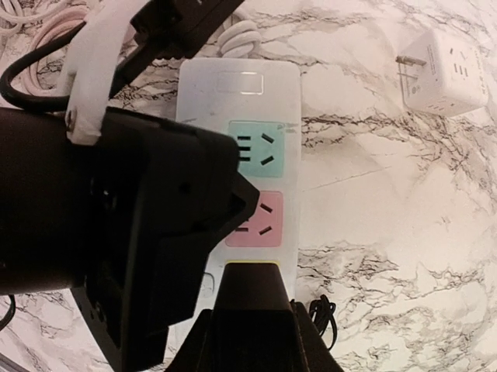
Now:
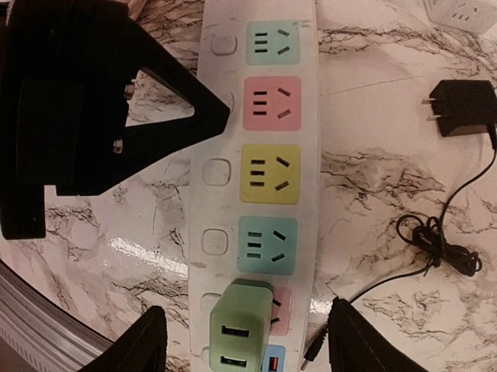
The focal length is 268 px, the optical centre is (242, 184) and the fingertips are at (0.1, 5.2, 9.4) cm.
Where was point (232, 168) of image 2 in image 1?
[215, 282]
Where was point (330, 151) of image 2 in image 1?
[300, 247]
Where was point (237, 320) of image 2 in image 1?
out of view
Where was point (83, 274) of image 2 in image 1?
[61, 350]
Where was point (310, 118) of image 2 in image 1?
[290, 232]
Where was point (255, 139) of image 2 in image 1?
[237, 254]
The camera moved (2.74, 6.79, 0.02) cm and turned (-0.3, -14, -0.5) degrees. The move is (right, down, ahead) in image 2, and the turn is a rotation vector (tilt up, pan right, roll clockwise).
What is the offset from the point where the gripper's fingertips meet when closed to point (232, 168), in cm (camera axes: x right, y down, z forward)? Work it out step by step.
Same point in image 1: (215, 282)
Lens distortion: small
With the camera's turn undone = (215, 282) rotated by (0.3, 14, 0.5) degrees = (280, 281)
Disparity in y = 281 - 168 = 113 px
Pixels from centre = 281 - 184 = 97 px
Depth = (focal length × move down - pixels from centre × move ahead) / disparity = (268 × 6.79 - 97 × 0.02) / 113 = (1819.72 - 1.94) / 113 = 1817.78 / 113 = 16.1 cm
Right of the camera = (x - centre x) × depth / focal length = (232 - 242) × 16.1 / 268 = -0.6 cm
Down from the camera = (y - centre y) × depth / focal length = (168 - 184) × 16.1 / 268 = -1.0 cm
From the fingertips = (right, down, depth) - fingertips = (-0.6, -1.0, 16.1) - (0.1, 5.2, 9.4) = (-0.7, -6.2, 6.7) cm
Between the fingers? no
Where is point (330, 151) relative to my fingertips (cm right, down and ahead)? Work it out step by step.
Same point in image 1: (300, 247)
Lens distortion: small
With the camera's turn undone = (300, 247) rotated by (0.3, 14, 0.5) degrees = (373, 252)
Disparity in y = 252 - 151 = 101 px
Pixels from centre = 252 - 184 = 68 px
Depth = (focal length × move down - pixels from centre × move ahead) / disparity = (268 × 6.79 - 68 × 0.02) / 101 = (1819.72 - 1.36) / 101 = 1818.36 / 101 = 18.0 cm
Right of the camera ≈ 6.2 cm
Down from the camera ≈ -2.3 cm
From the fingertips = (right, down, depth) - fingertips = (6.2, -2.3, 18.0) - (0.1, 5.2, 9.4) = (6.1, -7.5, 8.6) cm
Between the fingers? no
